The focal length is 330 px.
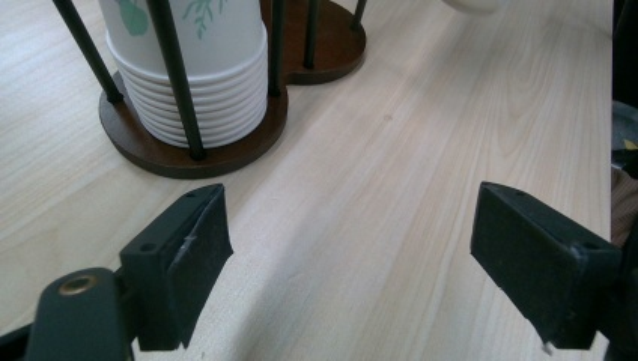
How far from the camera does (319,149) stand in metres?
0.199

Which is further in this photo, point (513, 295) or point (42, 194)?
point (42, 194)

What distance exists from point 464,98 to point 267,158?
0.521 ft

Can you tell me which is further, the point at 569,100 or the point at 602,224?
the point at 569,100

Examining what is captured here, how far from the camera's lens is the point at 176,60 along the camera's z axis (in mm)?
117

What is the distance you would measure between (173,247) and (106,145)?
145mm

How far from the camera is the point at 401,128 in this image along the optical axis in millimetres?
219

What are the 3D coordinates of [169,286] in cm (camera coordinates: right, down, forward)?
(-3.0, 2.1, 6.5)

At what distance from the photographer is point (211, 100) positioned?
0.149 metres

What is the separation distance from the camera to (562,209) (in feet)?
0.654

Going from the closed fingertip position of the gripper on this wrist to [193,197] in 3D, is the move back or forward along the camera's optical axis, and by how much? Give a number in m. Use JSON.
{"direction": "back", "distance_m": 0.023}

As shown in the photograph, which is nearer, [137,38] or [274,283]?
[137,38]

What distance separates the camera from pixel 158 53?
128 mm

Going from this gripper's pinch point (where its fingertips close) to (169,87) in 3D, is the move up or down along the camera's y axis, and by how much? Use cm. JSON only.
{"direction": "up", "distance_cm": 4.8}

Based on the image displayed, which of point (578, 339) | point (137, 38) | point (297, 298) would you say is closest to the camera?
point (578, 339)

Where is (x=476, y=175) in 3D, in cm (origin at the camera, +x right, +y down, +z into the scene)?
(9.9, -0.4, 20.5)

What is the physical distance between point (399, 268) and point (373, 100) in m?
0.121

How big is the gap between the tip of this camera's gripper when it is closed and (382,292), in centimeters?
6.6

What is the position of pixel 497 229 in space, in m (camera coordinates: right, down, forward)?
(0.047, 0.013, 0.086)

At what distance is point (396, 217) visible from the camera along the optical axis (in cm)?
18.0

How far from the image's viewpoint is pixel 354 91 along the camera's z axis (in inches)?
9.19

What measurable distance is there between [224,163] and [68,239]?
0.257 ft

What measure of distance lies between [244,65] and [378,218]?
0.103 meters

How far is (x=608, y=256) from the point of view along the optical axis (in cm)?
6.2

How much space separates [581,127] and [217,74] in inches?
10.50

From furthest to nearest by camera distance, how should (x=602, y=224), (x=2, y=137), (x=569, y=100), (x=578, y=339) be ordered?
1. (x=569, y=100)
2. (x=602, y=224)
3. (x=2, y=137)
4. (x=578, y=339)

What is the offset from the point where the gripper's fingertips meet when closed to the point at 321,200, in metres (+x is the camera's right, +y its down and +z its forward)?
(-0.009, 0.003, 0.066)
